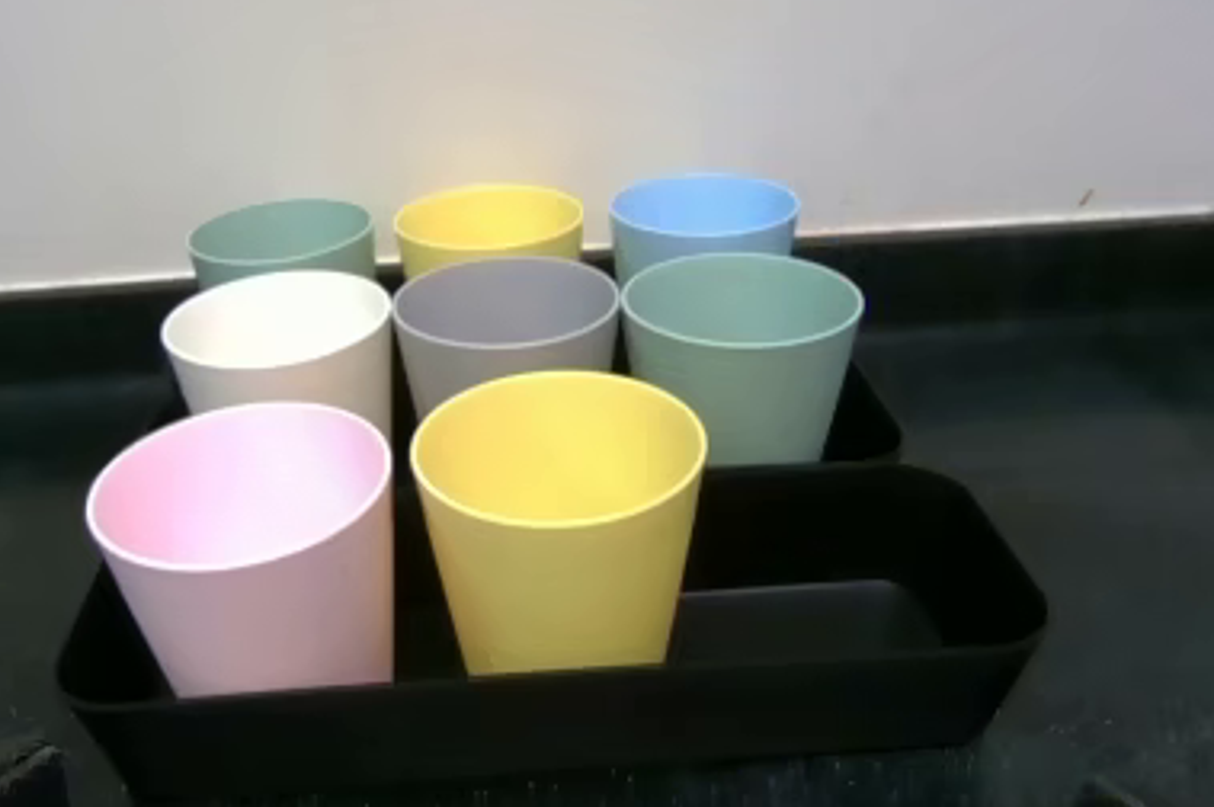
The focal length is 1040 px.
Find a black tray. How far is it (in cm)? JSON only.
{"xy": [863, 600], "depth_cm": 35.7}
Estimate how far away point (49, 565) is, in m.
0.404
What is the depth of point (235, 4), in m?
0.475
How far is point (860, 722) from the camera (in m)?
0.289
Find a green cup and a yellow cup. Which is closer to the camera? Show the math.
Green cup: pixel (741, 321), depth ≈ 41.1 cm
Yellow cup: pixel (555, 453), depth ≈ 33.0 cm
Depths: 33.0 < 41.1
Closer: yellow cup
